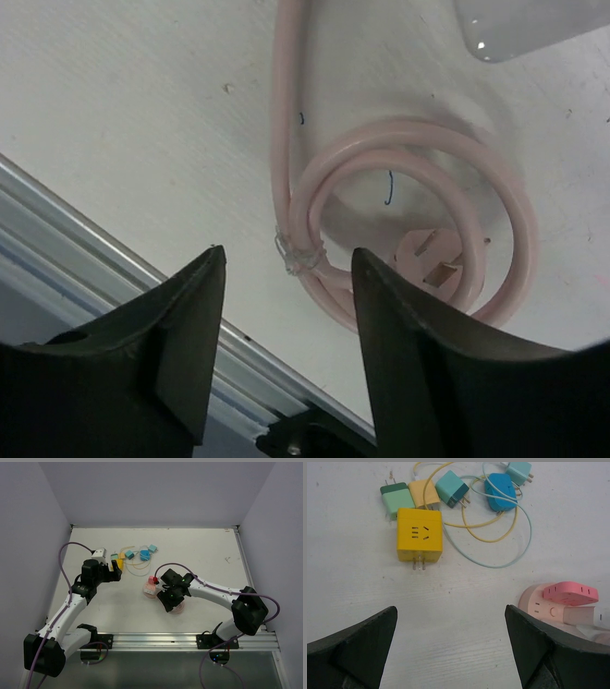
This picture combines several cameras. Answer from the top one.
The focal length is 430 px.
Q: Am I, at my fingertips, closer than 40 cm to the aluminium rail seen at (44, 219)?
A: Yep
